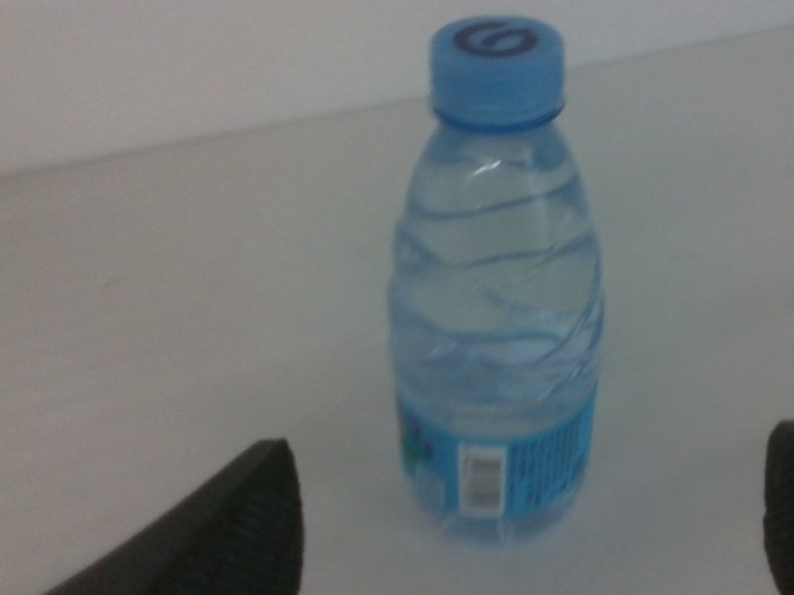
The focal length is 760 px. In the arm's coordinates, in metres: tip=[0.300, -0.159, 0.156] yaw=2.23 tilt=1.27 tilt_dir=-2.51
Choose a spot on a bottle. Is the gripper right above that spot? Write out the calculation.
Bottle: pixel (495, 288)
Going straight down, the gripper lands: below the image
Error right in the image ≈ -0.006 m
Error up in the image ≈ 0.084 m
Image right, in the arm's axes = (cos(yaw), sin(yaw)) = (cos(2.23), sin(2.23)) = (-0.612, 0.790)
Image up, in the arm's axes = (-sin(yaw), cos(yaw)) = (-0.790, -0.612)
Move = error right * image right + error up * image up = -0.006 * (-0.612, 0.790) + 0.084 * (-0.790, -0.612) = (-0.063, -0.056) m
Goal = tip + move = (0.300, -0.159) + (-0.063, -0.056) = (0.237, -0.215) m
Length of the move = sqrt((-0.063)^2 + (-0.056)^2) = 0.084 m
Lined up (within 0.02 m)? 0.084 >= 0.02, so no
